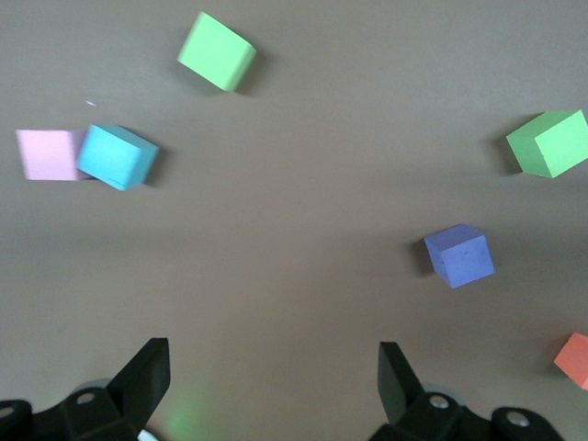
which direction should the robot hand go, and how much, to face the purple block at pixel (50, 152) straight on
Measure in millimeters. Roughly is fine. Left by 287mm / up by 126mm.
Please estimate how far the purple block at pixel (50, 152) lies ahead of the gripper tips along its pointing axis. Measure in millimeters. Roughly is fine. 271mm.
